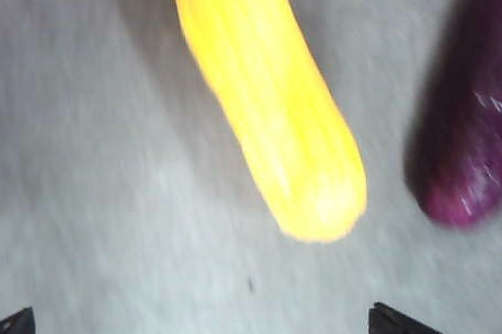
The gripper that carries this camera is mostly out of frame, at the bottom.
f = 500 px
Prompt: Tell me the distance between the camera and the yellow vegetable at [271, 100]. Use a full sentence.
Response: The camera sees the yellow vegetable at [271, 100] at a depth of 191 mm.

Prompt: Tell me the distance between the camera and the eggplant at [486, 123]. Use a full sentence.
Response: The camera sees the eggplant at [486, 123] at a depth of 210 mm.

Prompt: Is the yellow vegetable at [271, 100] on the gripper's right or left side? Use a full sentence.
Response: Measured against the claw, the yellow vegetable at [271, 100] lies right.

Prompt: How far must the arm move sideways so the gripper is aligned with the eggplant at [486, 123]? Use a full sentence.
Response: The left/right gap between the gripper fingers and the eggplant at [486, 123] measures 119 mm right.

